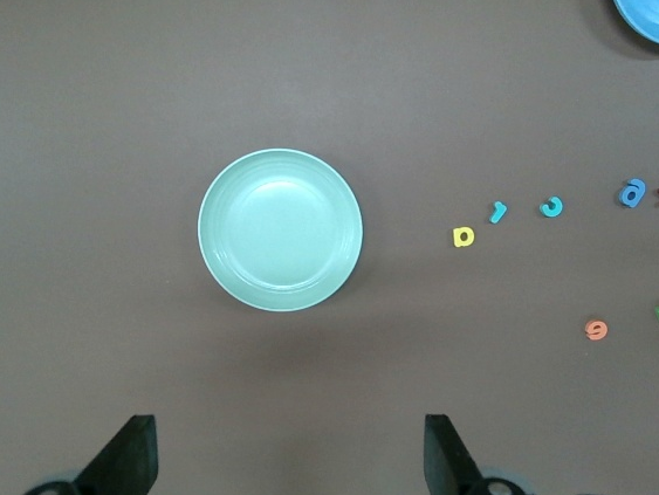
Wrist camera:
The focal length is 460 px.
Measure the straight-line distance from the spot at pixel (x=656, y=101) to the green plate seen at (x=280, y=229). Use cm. 48.4 centimeters.
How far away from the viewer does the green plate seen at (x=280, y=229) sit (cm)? 56.3 centimeters.
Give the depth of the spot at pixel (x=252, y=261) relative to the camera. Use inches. 22.4 inches.
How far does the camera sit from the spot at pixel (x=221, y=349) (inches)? 23.4 inches.
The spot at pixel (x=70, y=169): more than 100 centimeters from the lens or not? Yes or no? No.
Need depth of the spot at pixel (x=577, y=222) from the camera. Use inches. 22.8 inches.
